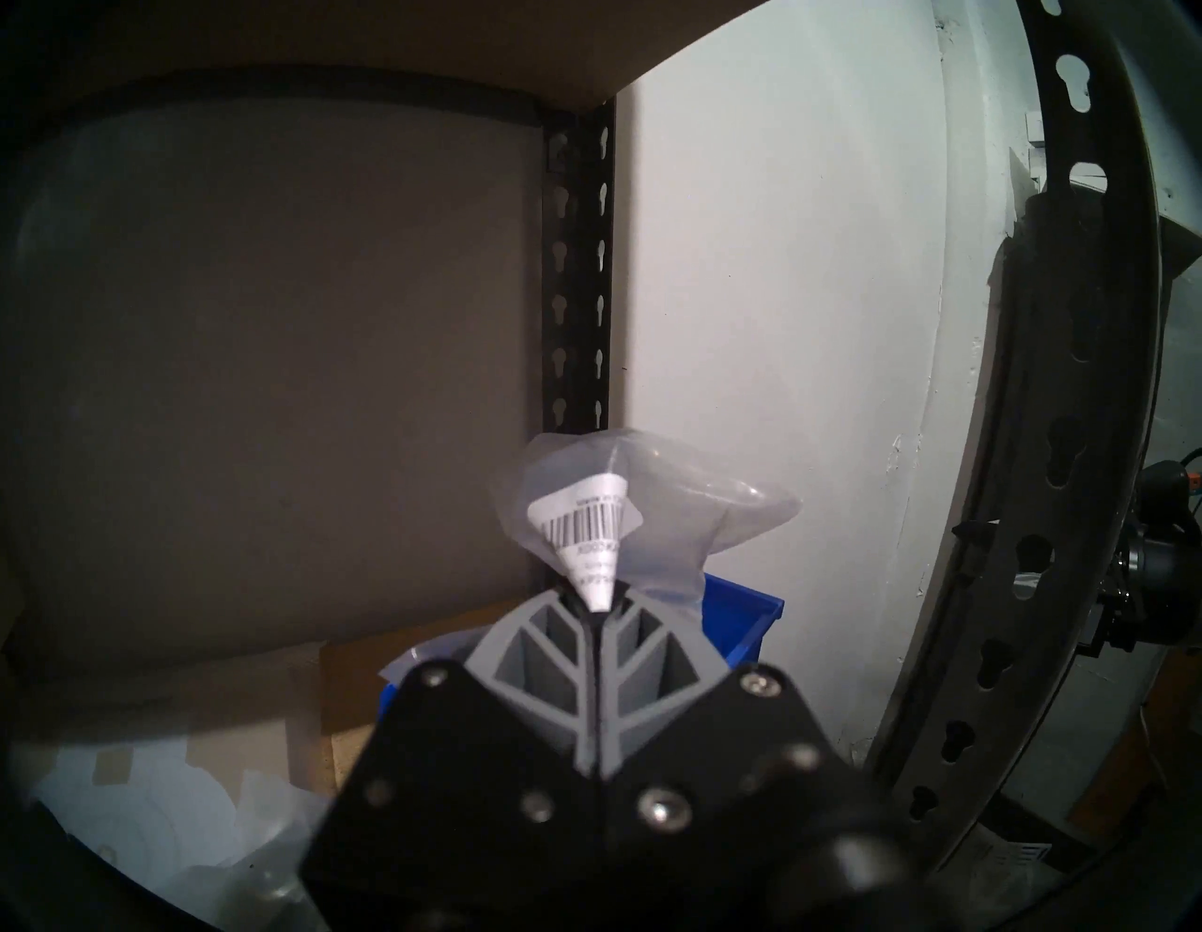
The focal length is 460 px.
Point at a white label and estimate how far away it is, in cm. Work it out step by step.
Location: (582, 519)
Endpoints: (562, 562), (637, 512)
Apparent size = √((637 − 562)² + (562 − 512)²) = 90 px
True size ≈ 2.5 cm
Distance from the camera = focal length × true size ÷ apparent size = 460 × 2.5 ÷ 90 = 12.8 cm
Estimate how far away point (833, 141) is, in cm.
45.0
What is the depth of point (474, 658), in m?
0.087
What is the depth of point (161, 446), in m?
0.233
